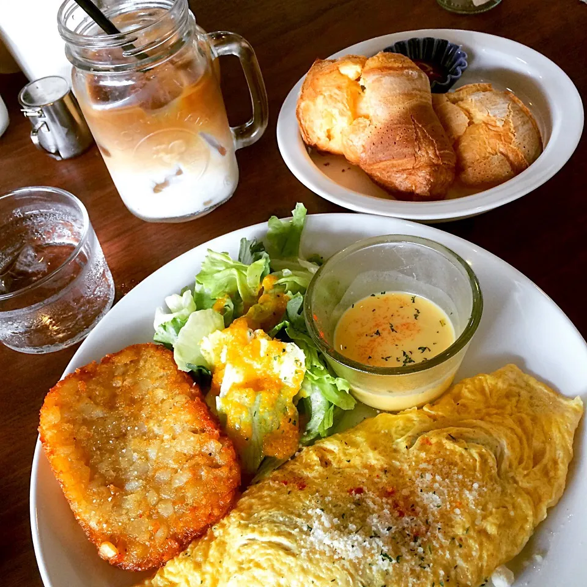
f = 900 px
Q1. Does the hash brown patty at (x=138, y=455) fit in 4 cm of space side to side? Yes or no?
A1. no

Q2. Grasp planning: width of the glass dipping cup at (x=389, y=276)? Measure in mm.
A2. approximately 76 mm

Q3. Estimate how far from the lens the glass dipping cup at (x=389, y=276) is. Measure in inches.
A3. approximately 16.3 in

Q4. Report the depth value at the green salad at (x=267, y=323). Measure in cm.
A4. approximately 40.3 cm

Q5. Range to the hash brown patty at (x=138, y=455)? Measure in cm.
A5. approximately 36.8 cm

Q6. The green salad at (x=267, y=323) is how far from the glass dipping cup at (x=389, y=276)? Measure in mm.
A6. approximately 61 mm

